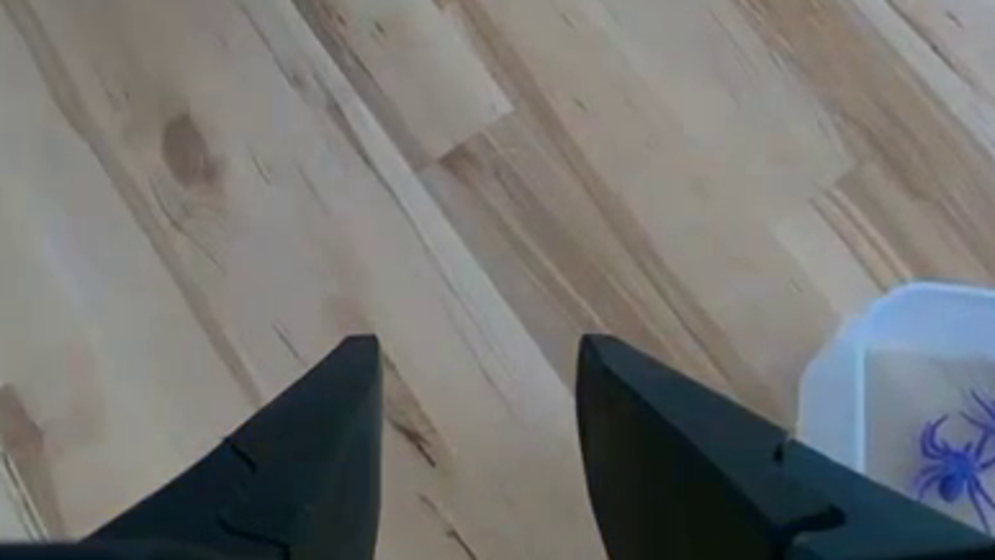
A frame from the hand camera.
the purple spider at (x=947, y=479) left/right of gripper	Right
camera depth of the purple spider at (x=947, y=479)	10 inches
Image vertical correction to aim the jaws at the purple spider at (x=947, y=479)	Down
